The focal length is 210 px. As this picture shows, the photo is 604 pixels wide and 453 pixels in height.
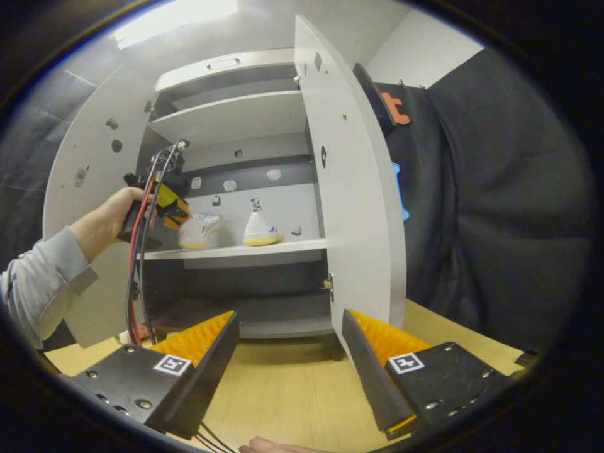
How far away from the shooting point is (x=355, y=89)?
140mm

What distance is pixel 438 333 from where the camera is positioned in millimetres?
402

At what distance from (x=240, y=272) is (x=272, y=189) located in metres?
0.331

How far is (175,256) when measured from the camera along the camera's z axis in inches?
14.53

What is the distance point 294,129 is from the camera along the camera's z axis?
0.653 metres

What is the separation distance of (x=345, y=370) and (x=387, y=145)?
3.346ft

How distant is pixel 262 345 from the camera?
0.457 metres

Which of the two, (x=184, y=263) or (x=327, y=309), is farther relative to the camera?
(x=184, y=263)

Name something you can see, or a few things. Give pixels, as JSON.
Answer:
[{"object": "desk", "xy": [276, 391]}]

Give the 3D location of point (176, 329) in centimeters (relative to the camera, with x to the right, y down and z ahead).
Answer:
(-28.6, 27.0, 33.8)

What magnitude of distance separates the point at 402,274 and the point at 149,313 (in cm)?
56.0

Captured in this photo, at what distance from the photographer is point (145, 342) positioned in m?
0.366

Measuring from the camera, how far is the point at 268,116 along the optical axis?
549mm

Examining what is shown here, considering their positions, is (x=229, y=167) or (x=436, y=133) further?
(x=436, y=133)

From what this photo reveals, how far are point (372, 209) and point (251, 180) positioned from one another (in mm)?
590

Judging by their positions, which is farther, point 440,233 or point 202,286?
point 440,233

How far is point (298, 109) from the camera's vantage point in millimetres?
521

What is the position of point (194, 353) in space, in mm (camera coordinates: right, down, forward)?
(-56, 76, 74)
